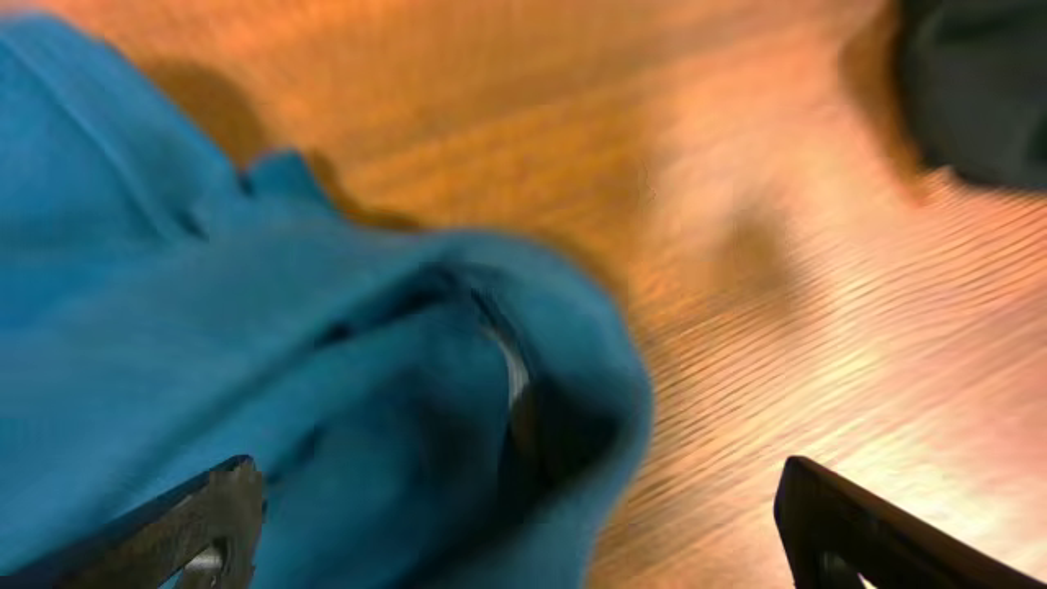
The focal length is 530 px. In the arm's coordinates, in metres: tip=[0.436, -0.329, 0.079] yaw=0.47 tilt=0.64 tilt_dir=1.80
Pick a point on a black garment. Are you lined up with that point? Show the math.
Black garment: at (972, 43)
Where the gripper would land if it went straight down: (476, 434)
Error right in the image ≈ 0.184 m
Error up in the image ≈ 0.148 m
Image right, in the arm's axes = (cos(yaw), sin(yaw)) = (cos(0.47), sin(0.47)) = (0.892, 0.453)
Image up, in the arm's axes = (-sin(yaw), cos(yaw)) = (-0.453, 0.892)
Move = error right * image right + error up * image up = 0.184 * (0.892, 0.453) + 0.148 * (-0.453, 0.892) = (0.097, 0.215) m
Target = tip + move = (0.436, -0.329) + (0.097, 0.215) = (0.533, -0.114) m
Distance to move = sqrt(0.097^2 + 0.215^2) = 0.236 m
Lined up (within 0.02 m)? 0.236 >= 0.02, so no
